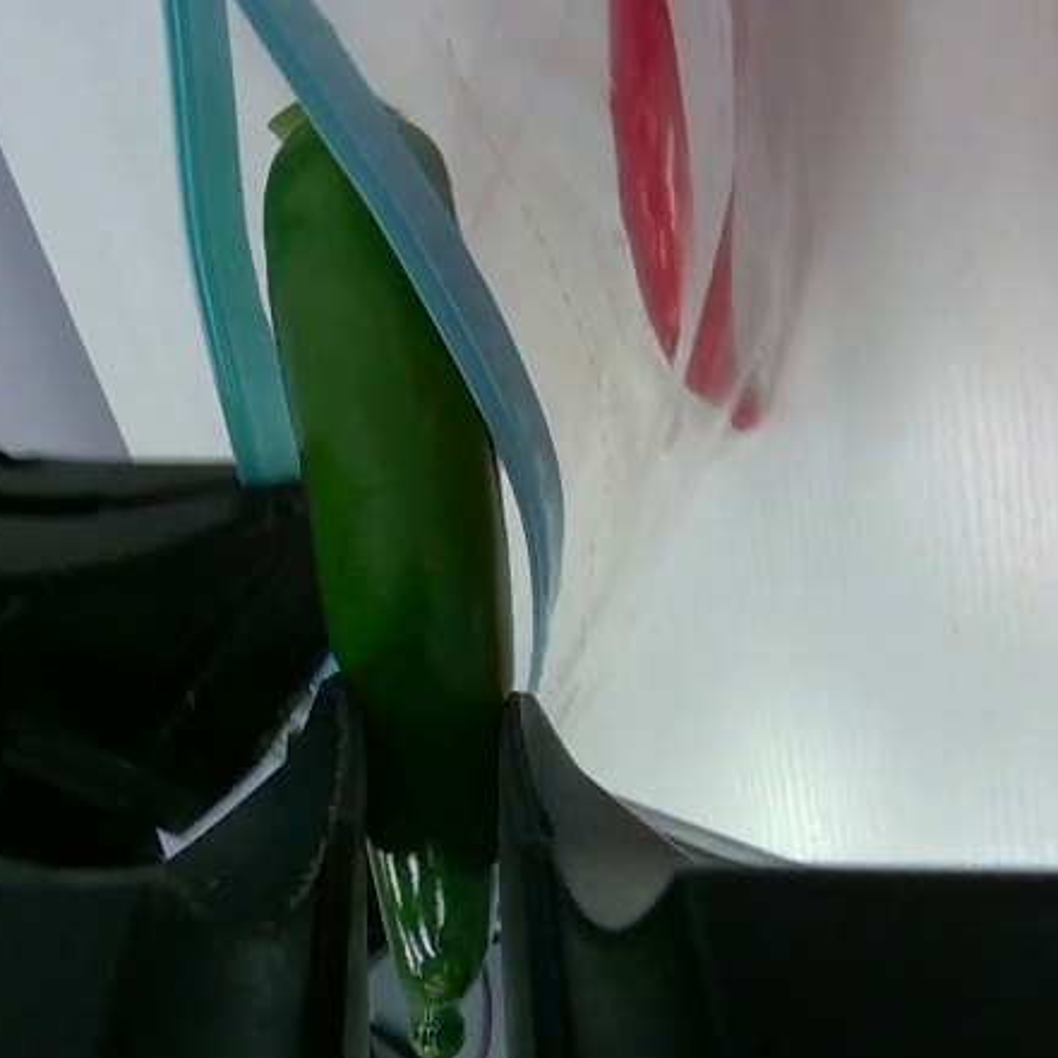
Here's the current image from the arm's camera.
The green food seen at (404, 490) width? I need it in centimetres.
2.5 centimetres.
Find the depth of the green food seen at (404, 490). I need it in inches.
4.7 inches.
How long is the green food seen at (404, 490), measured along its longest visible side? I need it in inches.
4.4 inches.
